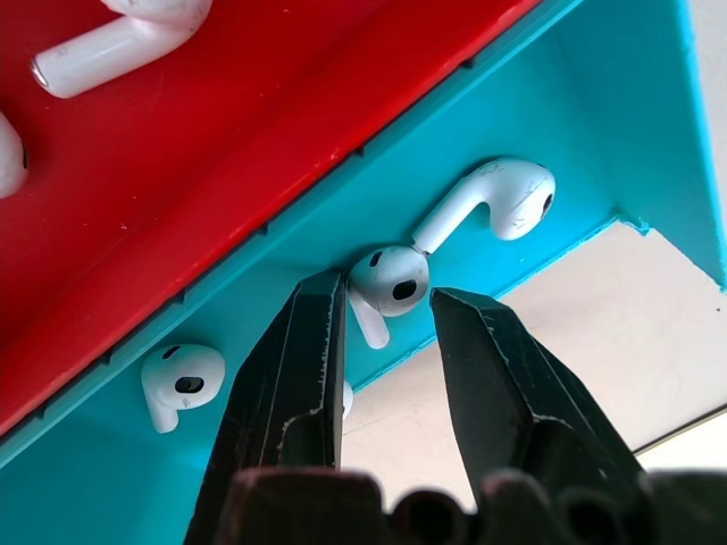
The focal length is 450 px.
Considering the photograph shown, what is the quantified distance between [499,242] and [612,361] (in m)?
0.083

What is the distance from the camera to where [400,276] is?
9.5cm

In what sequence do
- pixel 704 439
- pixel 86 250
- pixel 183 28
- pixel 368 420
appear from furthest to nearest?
pixel 704 439 > pixel 368 420 > pixel 86 250 > pixel 183 28

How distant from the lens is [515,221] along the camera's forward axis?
90 mm

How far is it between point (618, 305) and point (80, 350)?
141 mm

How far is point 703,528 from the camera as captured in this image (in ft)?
0.127

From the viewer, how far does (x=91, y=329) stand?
0.224ft

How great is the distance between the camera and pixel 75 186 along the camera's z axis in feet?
0.257

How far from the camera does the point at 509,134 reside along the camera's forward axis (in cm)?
9.0

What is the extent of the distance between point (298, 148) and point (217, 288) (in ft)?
0.073

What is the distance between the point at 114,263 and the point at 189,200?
2.0cm

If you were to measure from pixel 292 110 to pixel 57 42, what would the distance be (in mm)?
36

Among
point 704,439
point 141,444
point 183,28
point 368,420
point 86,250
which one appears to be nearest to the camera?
point 183,28

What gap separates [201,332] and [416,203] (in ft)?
0.187

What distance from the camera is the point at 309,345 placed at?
70 mm

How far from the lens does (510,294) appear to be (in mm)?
123

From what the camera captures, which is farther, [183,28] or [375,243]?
[375,243]

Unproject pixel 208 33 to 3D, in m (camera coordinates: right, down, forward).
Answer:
(-0.023, -0.037, 0.069)

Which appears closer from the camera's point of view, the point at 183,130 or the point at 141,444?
the point at 183,130

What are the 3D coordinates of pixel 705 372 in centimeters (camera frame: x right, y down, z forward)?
(13.9, 4.1, 17.7)

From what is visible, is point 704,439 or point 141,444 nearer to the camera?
point 141,444

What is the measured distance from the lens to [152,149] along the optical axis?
3.06 inches

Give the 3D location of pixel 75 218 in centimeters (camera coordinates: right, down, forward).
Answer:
(-5.2, -1.0, 8.2)
